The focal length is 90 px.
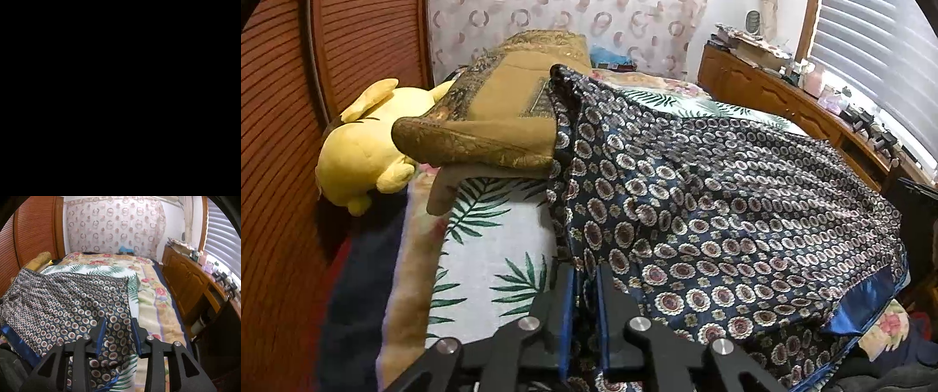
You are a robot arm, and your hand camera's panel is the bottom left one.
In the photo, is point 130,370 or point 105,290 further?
point 105,290

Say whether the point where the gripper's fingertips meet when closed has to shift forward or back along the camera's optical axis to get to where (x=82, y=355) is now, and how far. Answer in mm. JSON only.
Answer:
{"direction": "back", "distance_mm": 76}

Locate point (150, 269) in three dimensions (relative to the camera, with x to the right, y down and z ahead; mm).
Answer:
(402, -320, 1078)

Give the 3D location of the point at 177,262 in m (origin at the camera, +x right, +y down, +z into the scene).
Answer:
(1.006, -0.563, 1.273)

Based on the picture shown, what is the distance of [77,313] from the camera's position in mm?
211

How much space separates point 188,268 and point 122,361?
1.38 metres

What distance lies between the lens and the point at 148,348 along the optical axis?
0.215 feet

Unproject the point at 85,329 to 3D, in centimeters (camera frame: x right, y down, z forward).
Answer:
(-7.1, 7.3, 18.2)

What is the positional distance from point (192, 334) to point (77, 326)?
4.580ft

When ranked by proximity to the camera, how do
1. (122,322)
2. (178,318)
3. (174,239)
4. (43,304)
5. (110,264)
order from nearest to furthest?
(122,322) → (43,304) → (178,318) → (110,264) → (174,239)

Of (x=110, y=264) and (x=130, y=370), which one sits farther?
(x=110, y=264)

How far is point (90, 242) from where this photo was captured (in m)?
1.84

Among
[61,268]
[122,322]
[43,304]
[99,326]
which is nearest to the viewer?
[99,326]

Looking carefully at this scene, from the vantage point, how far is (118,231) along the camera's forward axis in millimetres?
1662

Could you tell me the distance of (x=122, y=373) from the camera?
120 millimetres

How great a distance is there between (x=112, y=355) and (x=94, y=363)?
0.116 ft

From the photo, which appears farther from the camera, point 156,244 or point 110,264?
point 156,244

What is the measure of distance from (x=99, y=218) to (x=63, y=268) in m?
1.86

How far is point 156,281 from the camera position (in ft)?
2.87

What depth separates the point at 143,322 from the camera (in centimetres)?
49.7

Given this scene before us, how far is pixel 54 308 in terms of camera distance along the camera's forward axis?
0.21 m

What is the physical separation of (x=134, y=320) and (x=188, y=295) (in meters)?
1.25

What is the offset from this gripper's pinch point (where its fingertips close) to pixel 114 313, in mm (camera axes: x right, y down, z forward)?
(-10, 3, 78)

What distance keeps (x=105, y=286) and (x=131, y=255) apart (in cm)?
165.4

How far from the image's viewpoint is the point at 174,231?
1.43 metres

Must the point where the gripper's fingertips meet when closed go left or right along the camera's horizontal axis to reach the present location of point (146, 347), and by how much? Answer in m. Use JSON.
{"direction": "right", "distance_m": 0.022}

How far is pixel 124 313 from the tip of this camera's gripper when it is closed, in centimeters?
7.7
